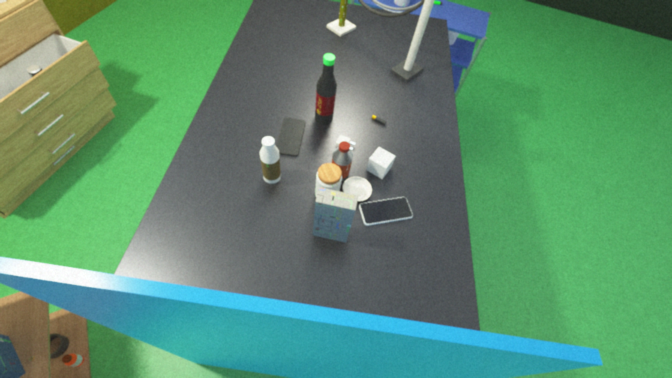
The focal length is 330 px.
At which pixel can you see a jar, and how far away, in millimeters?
[328, 177], 838 millimeters

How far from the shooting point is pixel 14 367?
1114 mm

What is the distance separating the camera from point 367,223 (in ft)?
2.92

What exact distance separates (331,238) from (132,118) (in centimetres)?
195.1

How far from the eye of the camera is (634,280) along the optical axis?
1.88 m

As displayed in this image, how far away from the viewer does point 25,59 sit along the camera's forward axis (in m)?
1.59

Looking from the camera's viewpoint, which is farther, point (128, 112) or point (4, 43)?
point (128, 112)

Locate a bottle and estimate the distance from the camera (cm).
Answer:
[270, 160], 85.3 cm

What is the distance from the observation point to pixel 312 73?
3.977 feet

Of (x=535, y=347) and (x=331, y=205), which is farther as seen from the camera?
(x=331, y=205)

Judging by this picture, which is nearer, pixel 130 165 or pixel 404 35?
pixel 404 35

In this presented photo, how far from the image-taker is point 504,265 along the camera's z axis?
1855 mm

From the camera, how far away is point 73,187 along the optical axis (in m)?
1.86

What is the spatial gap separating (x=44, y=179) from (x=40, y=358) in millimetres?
1094

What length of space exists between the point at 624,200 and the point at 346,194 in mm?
2370

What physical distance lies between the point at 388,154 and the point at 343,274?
1.207ft

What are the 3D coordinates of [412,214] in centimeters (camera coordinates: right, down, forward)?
(21.0, 6.9, 91.9)

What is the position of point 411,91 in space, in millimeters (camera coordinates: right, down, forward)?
(274, -353, 1210)

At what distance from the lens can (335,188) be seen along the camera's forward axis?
86.1 cm
